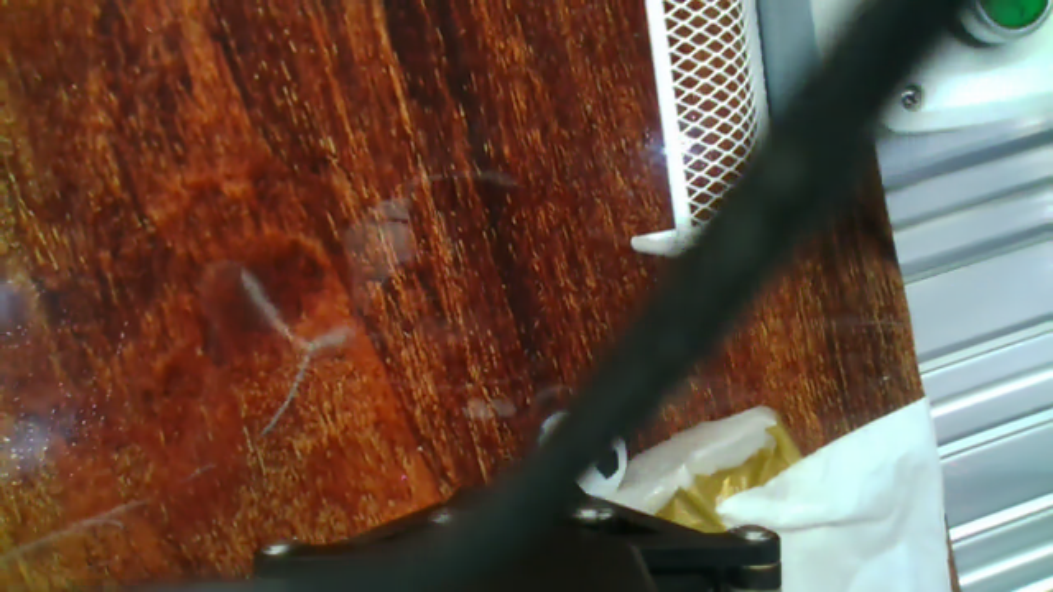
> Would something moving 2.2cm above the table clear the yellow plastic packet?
No
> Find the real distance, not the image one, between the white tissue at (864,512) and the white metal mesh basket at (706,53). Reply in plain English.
My estimate is 19.0cm.
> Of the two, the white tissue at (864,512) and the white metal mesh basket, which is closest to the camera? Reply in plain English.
The white metal mesh basket is closest.
